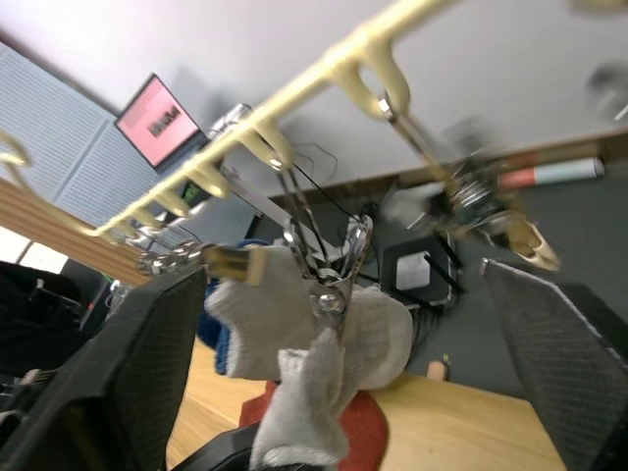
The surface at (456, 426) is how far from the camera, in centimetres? 27.3
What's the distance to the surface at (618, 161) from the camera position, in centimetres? 97.8
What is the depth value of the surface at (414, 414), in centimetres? 29.5
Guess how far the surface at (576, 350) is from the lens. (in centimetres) 7.0
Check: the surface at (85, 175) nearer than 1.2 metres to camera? Nope
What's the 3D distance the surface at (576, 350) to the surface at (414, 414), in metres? 0.257
